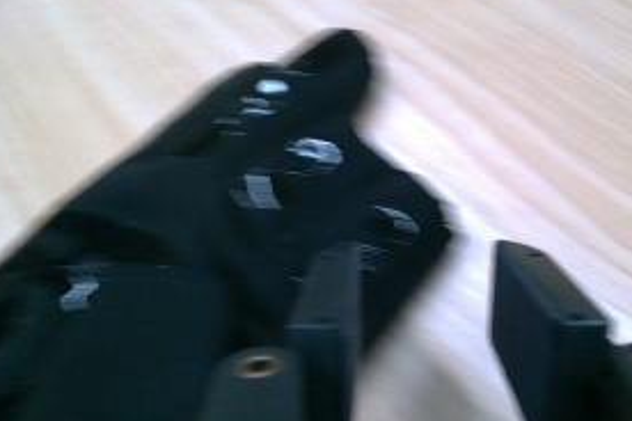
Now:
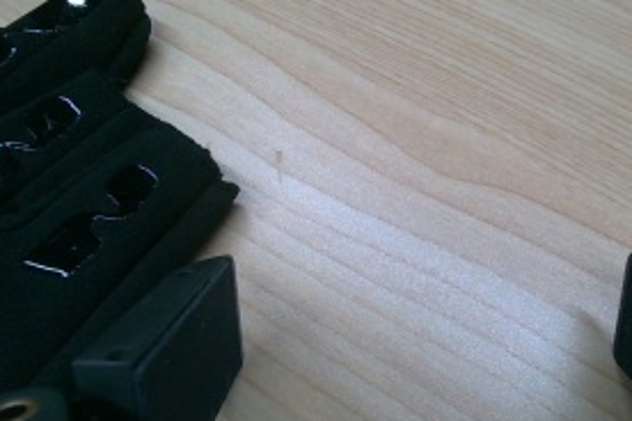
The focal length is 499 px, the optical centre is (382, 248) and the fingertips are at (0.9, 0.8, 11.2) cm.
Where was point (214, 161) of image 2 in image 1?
[443, 210]
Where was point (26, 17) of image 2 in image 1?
[291, 59]
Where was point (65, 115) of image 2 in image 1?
[329, 153]
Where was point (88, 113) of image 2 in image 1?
[347, 154]
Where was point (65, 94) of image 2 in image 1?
[328, 134]
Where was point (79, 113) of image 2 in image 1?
[340, 153]
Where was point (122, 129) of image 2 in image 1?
[373, 171]
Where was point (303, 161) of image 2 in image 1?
[510, 218]
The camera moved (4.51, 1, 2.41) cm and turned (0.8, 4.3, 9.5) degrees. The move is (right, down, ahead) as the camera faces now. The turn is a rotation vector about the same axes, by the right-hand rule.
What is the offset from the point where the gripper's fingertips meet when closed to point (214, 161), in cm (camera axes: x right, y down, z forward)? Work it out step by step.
In image 1: (443, 210)
Lens distortion: small
With the camera's turn undone = (443, 210) rotated by (-0.8, -4.3, -9.5) degrees = (399, 211)
Shift in x = 399 - 214 = 185 px
Pixels from centre = 399 - 382 = 17 px
Depth = (focal length * move right - pixels from centre * move ahead) / shift = (499 * 4.51 - 17 * 2.41) / 185 = (2250.49 - 40.97) / 185 = 2209.52 / 185 = 11.9 cm
Right of the camera = (x - centre x) * depth / focal length = (214 - 382) * 11.9 / 499 = -4.0 cm
Down from the camera = (y - centre y) * depth / focal length = (161 - 248) * 11.9 / 499 = -2.1 cm
Offset = (right, down, depth) - fingertips = (-4.0, -2.1, 11.9) - (0.9, 0.8, 11.2) = (-4.9, -2.9, 0.7) cm
Would closing now pinch that exact spot? no
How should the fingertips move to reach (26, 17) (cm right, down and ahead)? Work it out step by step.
In image 1: (291, 59)
Lens distortion: small
With the camera's turn undone = (291, 59) rotated by (-0.8, -4.3, -9.5) degrees = (222, 84)
Shift in x = 222 - 26 = 196 px
Pixels from centre = 222 - 382 = -160 px
Depth = (focal length * move right - pixels from centre * move ahead) / shift = (499 * 4.51 - (-160) * 2.41) / 196 = (2250.49 - (-385.6)) / 196 = 2636.09 / 196 = 13.4 cm
Right of the camera ≈ -9.7 cm
Down from the camera ≈ -6.3 cm
Offset = (right, down, depth) - fingertips = (-9.7, -6.3, 13.4) - (0.9, 0.8, 11.2) = (-10.6, -7.1, 2.2) cm
Would closing now pinch that exact spot? no
